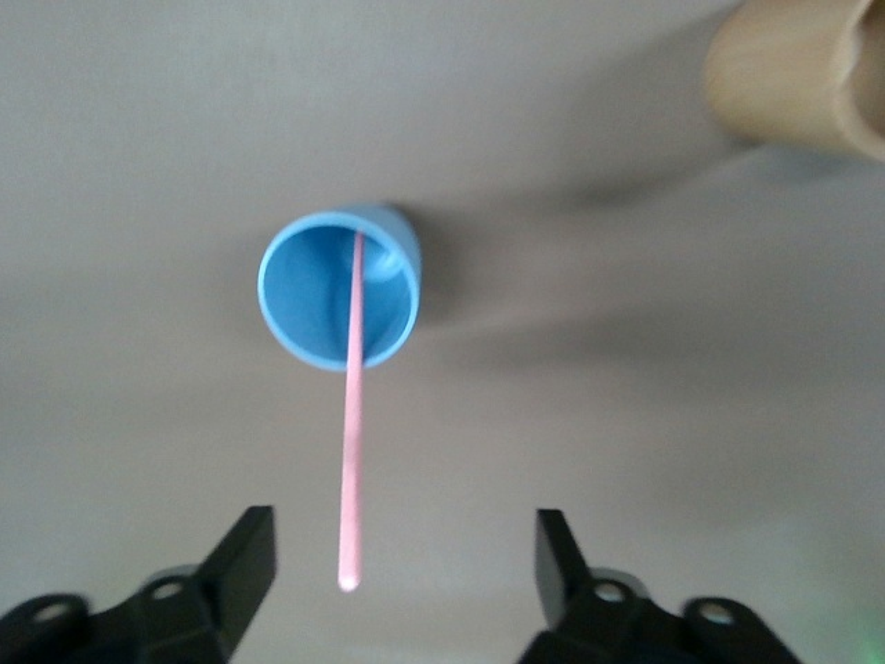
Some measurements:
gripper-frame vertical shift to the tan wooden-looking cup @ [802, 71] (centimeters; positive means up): +16
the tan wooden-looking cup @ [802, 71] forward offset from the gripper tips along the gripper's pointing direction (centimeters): 6
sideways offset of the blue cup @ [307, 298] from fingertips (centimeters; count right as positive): -6
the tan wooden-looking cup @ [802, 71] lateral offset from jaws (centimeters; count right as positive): +15
